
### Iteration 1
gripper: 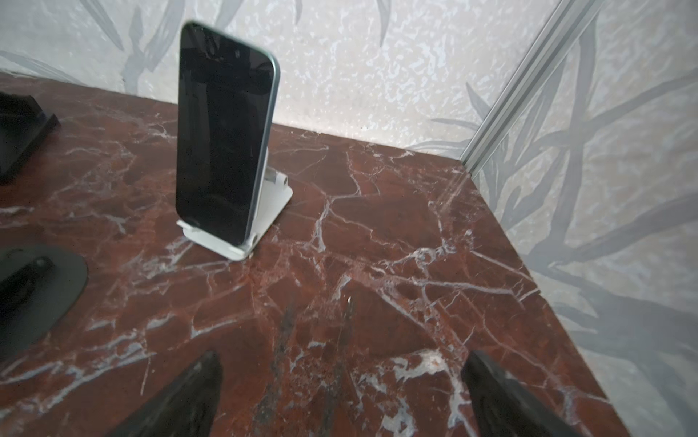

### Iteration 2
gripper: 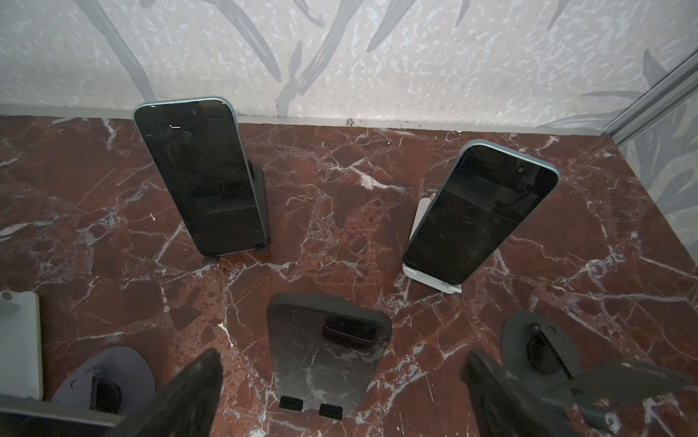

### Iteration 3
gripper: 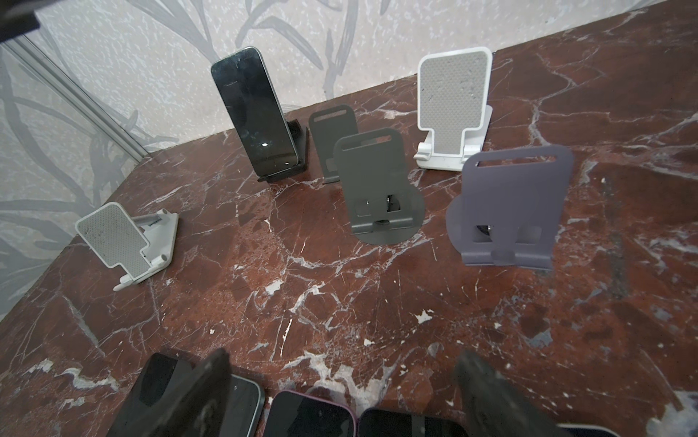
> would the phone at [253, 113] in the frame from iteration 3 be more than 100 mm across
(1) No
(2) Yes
1
